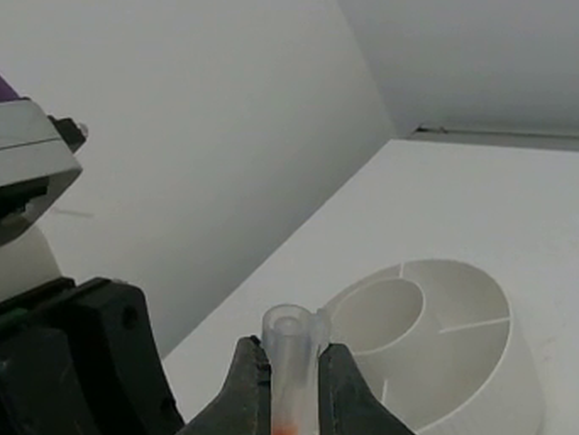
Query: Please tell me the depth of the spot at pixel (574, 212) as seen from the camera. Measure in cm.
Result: 55.7 cm
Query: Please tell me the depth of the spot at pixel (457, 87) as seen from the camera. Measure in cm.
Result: 79.2 cm
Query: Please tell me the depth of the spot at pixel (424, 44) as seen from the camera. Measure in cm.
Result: 78.8 cm
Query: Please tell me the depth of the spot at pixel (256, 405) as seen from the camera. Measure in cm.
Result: 10.5 cm
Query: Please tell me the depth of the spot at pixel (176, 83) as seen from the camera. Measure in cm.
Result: 73.7 cm
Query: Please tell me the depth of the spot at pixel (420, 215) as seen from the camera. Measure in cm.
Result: 66.1 cm
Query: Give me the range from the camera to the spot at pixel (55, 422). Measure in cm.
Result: 17.4 cm
